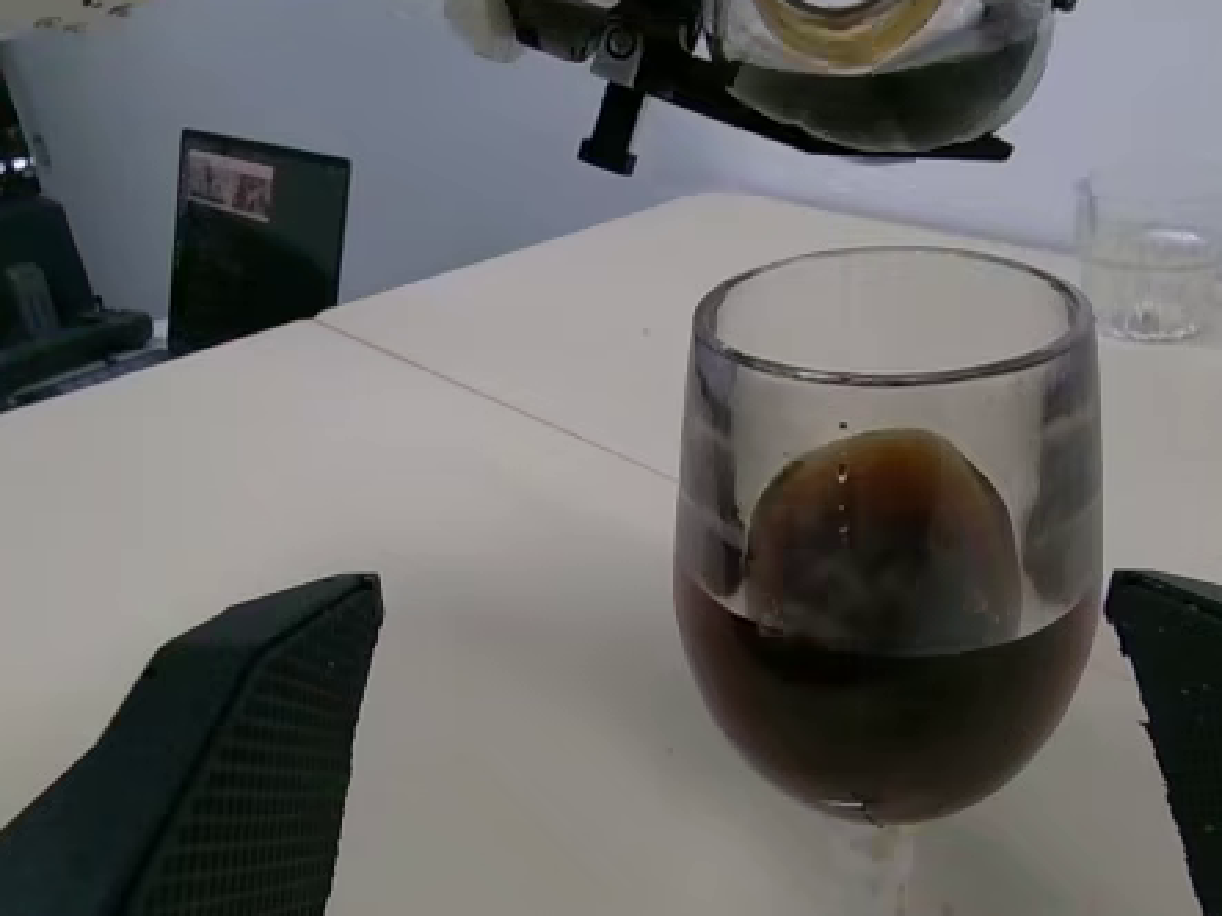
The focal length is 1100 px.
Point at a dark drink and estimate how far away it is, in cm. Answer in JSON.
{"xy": [886, 710], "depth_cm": 16.4}
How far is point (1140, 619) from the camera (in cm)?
9.8
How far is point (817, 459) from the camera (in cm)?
15.3
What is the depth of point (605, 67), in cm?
21.1
